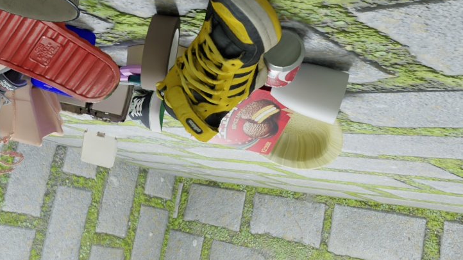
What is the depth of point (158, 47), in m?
0.70
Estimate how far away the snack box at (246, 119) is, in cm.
93.1
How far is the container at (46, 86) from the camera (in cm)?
89.5
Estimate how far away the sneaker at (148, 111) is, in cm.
119.4
